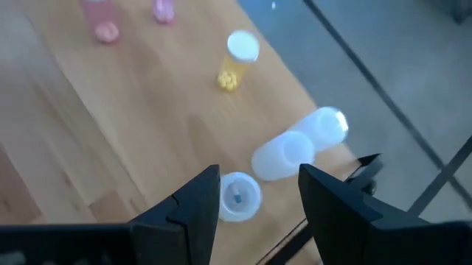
Q: Tool tip moves 0.04 m along its heading. Still short of the yellow bottle located at (235, 60) afterwards?
A: Yes
Q: how much sideways and how much vertical for the gripper to target the yellow bottle located at (235, 60)
(Unit: metres)
A: 0.015 m left and 0.042 m up.
